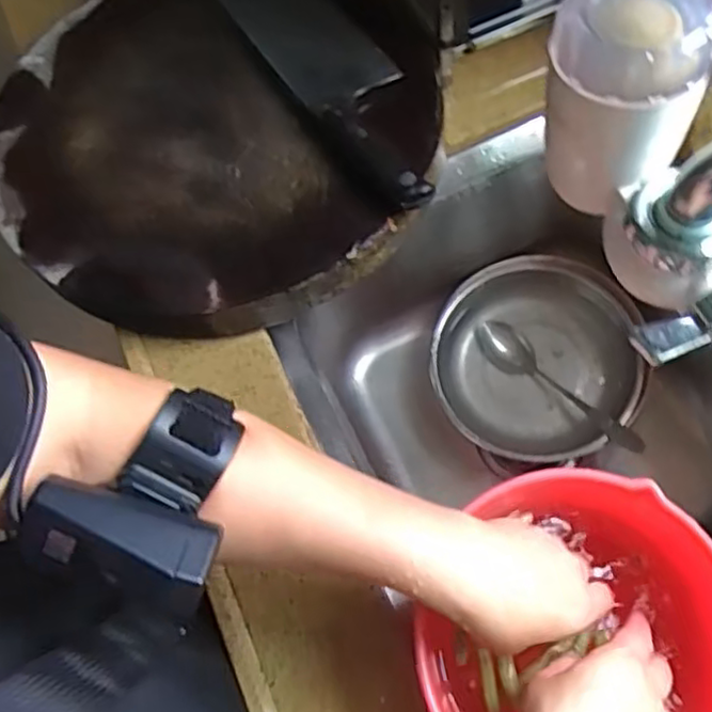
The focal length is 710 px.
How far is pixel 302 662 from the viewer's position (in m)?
0.44

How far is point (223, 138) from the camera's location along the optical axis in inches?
22.68

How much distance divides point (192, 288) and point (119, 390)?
0.21m

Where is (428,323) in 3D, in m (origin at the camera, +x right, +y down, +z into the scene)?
(0.077, -0.033, 0.720)

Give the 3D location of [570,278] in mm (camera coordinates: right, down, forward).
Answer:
(215, -78, 684)

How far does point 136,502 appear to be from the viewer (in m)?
0.29

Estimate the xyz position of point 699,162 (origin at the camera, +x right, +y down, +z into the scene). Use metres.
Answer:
(0.130, -0.073, 0.253)

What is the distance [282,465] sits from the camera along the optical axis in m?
0.33

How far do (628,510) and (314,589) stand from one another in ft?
0.66

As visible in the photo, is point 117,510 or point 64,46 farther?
point 64,46

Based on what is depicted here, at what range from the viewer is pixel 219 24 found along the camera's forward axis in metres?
0.63

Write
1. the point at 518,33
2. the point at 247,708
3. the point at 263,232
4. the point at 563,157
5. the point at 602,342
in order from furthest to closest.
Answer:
the point at 602,342 > the point at 518,33 > the point at 263,232 > the point at 247,708 > the point at 563,157

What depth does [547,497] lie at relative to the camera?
421mm

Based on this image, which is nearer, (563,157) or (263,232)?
(563,157)

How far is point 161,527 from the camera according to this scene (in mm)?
281

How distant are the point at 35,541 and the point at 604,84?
0.27m

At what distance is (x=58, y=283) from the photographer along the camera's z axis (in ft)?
1.76

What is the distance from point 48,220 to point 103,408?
297 millimetres

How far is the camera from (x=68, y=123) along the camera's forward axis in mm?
590

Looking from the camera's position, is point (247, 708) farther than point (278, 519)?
Yes

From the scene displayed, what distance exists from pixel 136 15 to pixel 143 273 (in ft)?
0.89

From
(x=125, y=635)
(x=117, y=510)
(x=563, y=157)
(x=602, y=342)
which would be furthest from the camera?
(x=602, y=342)

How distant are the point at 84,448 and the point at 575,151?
241mm
